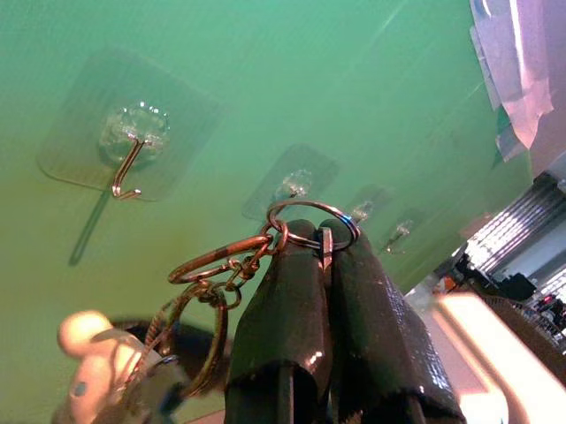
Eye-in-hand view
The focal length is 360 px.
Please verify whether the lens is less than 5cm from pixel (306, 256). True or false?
False
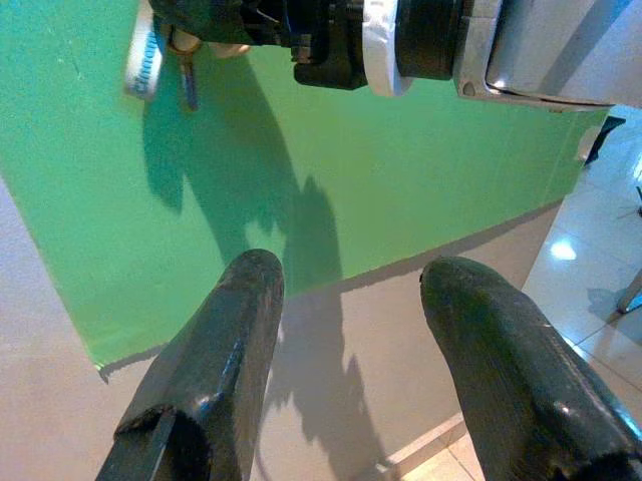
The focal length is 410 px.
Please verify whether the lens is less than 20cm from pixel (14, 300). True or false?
False
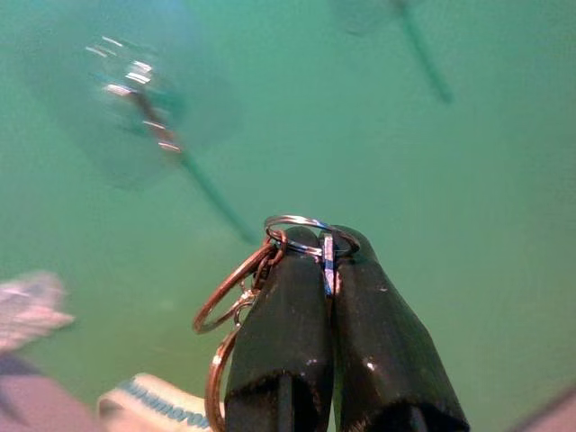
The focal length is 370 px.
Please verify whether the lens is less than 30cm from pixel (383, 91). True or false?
True
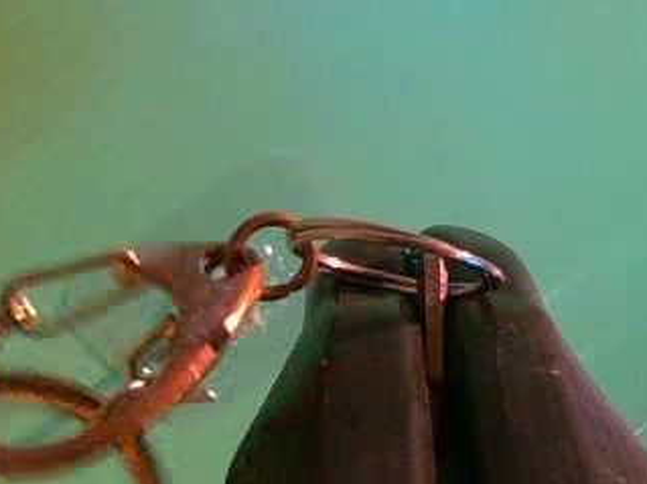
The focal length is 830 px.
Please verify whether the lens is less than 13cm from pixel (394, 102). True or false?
False
